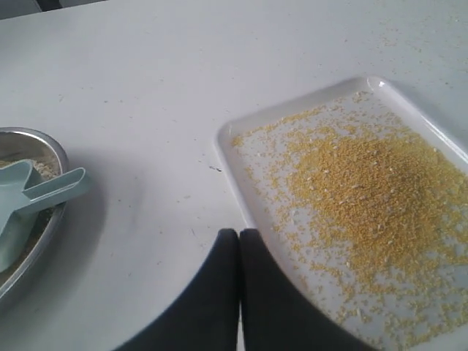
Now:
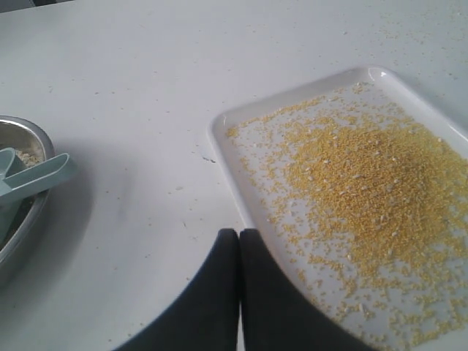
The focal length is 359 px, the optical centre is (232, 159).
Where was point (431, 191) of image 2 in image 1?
[426, 201]
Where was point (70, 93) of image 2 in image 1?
[80, 101]
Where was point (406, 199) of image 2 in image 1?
[402, 209]
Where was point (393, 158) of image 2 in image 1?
[390, 168]
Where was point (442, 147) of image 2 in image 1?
[437, 157]
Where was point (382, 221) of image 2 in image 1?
[379, 229]
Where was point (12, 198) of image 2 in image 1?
[32, 210]
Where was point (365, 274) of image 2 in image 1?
[362, 281]
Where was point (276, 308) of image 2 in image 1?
on the gripper
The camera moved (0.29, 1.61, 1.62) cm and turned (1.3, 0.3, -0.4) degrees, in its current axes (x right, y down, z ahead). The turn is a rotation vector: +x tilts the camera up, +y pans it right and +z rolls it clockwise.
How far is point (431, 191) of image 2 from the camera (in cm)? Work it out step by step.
In image 1: (426, 201)
Lens distortion: small
Corrected for the turn = (426, 201) rotated by (-1.3, -0.3, 0.4) degrees = (424, 210)
Disparity in y = 210 - 191 = 19 px
Pixels from centre = 210 - 159 = 51 px
Depth = (focal length · move down - pixels from centre · move ahead) / disparity = (359 · 1.61 - 51 · 1.62) / 19 = (577.99 - 82.62) / 19 = 495.37 / 19 = 26.1 cm
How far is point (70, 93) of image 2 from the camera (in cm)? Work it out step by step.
In image 1: (80, 101)
Lens distortion: small
Corrected for the turn = (80, 101) rotated by (-1.3, -0.3, 0.4) degrees = (79, 108)
Disparity in y = 108 - 93 = 15 px
Pixels from centre = 108 - 159 = -51 px
Depth = (focal length · move down - pixels from centre · move ahead) / disparity = (359 · 1.61 - (-51) · 1.62) / 15 = (577.99 - (-82.62)) / 15 = 660.61 / 15 = 44.0 cm
